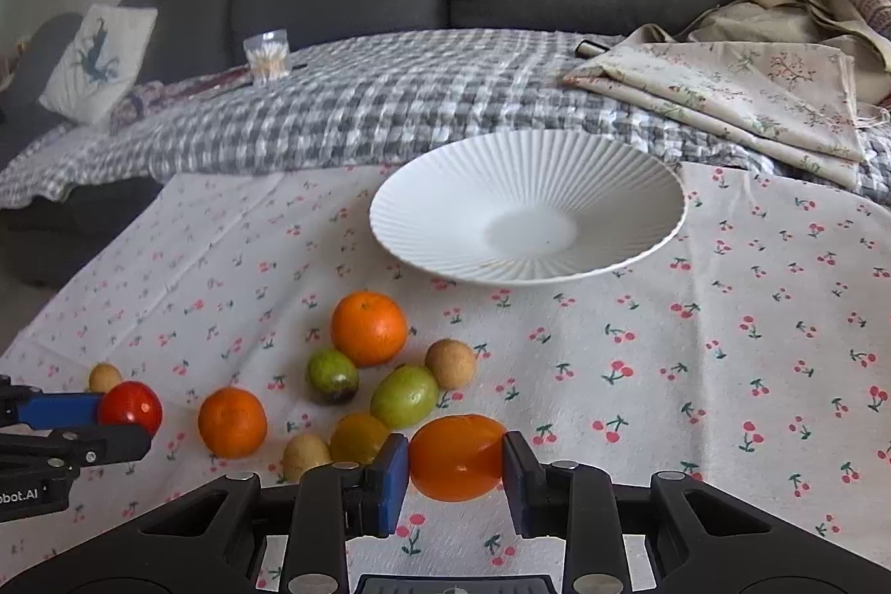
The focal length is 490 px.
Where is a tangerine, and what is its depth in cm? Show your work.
Pixel: (366, 327)
Endpoints: (340, 302), (397, 353)
Apparent span = √((397 − 340)² + (353 − 302)²) = 76 px
Actual span ≈ 4.3 cm
Depth = focal length × actual span / apparent span = 490 × 4.3 / 76 = 27.7 cm
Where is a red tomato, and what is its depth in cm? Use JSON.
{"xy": [131, 401], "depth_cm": 20.6}
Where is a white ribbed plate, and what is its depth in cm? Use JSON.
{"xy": [526, 207], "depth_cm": 37.5}
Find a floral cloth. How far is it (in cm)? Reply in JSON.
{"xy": [790, 357], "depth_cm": 23.1}
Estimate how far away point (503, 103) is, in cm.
44.5
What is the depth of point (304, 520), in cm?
7.3
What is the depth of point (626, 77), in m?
0.41
